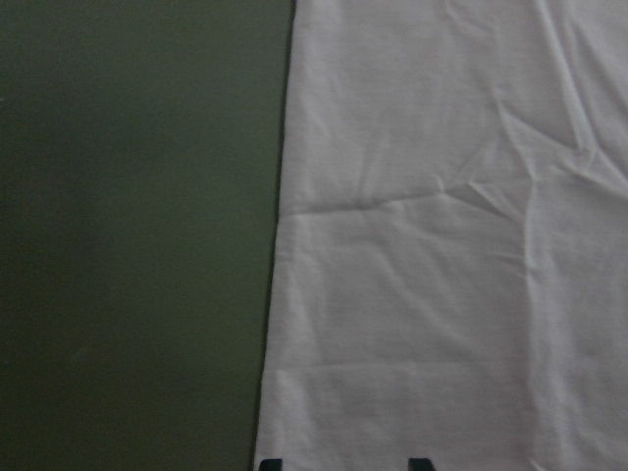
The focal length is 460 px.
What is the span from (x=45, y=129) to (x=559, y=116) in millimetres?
215

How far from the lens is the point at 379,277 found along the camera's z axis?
0.597 ft

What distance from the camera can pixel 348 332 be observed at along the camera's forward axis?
0.178 m

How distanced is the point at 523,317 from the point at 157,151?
0.161 m

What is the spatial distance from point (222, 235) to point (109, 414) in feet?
0.254

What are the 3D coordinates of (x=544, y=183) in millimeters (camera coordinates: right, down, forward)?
(97, -23, 193)

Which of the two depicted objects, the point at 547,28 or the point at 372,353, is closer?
the point at 372,353

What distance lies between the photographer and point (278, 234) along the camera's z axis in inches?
7.15

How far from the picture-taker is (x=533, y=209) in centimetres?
19.1

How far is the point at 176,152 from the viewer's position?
0.184 m

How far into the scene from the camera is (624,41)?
0.206 m

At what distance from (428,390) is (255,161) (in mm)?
113

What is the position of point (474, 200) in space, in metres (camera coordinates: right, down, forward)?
(0.066, -0.016, 0.190)

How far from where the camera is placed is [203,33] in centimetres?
19.2

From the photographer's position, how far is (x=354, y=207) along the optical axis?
0.185 m

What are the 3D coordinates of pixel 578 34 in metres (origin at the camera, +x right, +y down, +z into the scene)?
(0.119, -0.092, 0.204)

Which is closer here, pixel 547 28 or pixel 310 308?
pixel 310 308

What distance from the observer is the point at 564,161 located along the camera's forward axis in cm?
19.5

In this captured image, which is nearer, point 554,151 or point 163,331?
point 163,331

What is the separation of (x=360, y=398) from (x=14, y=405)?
0.128 m

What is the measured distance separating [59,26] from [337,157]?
127mm
